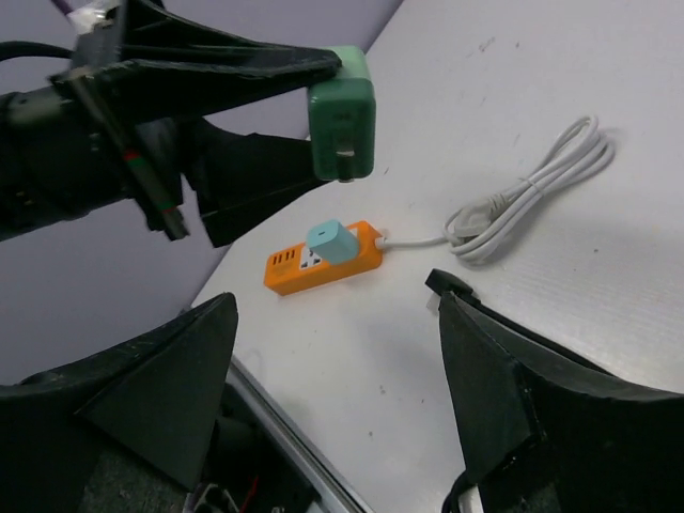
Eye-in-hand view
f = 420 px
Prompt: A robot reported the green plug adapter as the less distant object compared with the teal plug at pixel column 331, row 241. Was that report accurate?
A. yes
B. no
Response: A

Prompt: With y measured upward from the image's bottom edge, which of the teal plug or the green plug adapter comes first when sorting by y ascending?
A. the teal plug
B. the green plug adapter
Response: A

